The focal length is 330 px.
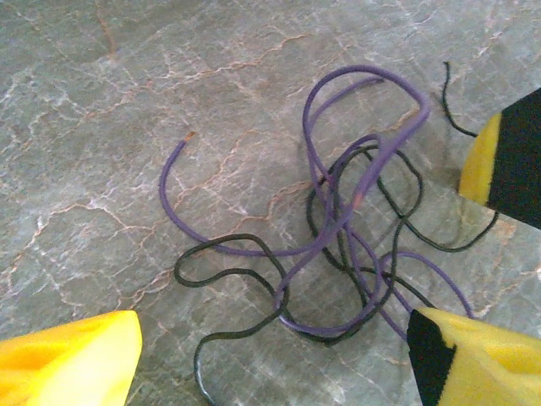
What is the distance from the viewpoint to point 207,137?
12.2 cm

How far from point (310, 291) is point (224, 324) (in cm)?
3.3

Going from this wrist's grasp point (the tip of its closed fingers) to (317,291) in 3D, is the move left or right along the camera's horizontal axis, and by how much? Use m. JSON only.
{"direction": "right", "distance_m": 0.018}

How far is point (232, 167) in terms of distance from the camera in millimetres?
123

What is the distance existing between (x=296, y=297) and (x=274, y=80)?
0.281 feet

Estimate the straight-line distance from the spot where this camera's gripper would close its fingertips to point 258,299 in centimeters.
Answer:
2.3

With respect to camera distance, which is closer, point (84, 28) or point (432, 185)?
point (84, 28)

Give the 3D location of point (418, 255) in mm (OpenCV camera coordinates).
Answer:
(64, 22, 139)

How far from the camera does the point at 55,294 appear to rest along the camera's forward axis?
9.9 cm

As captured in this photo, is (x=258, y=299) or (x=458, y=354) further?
(x=258, y=299)

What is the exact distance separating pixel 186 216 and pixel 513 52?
7.82 inches

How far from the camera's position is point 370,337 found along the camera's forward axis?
126 mm

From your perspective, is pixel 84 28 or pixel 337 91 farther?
pixel 337 91

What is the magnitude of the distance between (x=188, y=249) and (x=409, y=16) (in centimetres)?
15.6

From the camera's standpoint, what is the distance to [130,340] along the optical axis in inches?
3.57

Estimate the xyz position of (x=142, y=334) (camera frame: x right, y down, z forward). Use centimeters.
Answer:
(-3.9, 4.1, 10.4)

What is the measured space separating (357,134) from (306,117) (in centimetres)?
2.4

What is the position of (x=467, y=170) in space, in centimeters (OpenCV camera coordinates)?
(8.4, -1.4, 13.7)

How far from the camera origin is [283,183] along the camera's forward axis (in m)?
0.128

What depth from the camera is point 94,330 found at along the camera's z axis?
7.9 cm

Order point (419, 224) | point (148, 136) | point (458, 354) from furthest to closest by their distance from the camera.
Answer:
1. point (419, 224)
2. point (148, 136)
3. point (458, 354)

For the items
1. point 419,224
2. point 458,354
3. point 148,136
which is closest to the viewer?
point 458,354

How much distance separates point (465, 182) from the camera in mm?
139

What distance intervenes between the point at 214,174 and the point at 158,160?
0.020 meters

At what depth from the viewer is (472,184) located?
0.127 m

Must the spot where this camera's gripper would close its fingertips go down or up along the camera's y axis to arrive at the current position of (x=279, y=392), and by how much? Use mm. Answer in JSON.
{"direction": "down", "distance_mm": 30}

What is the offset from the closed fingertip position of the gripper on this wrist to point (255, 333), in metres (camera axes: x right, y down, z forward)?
(-0.005, 0.010, 0.021)
